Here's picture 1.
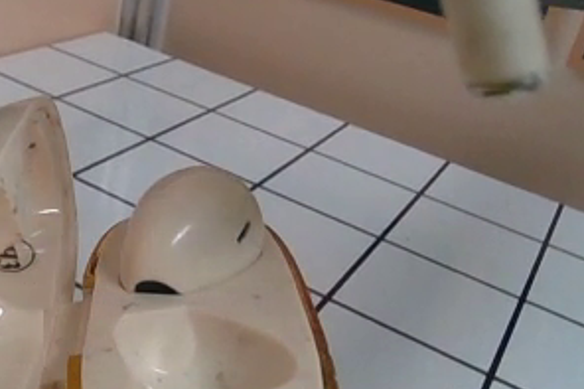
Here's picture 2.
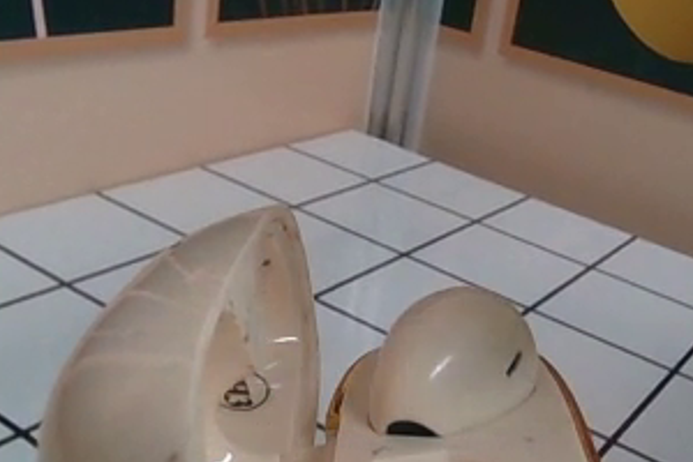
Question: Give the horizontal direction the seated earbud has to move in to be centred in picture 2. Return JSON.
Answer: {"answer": "left"}

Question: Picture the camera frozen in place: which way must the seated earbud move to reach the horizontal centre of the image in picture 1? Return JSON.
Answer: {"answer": "right"}

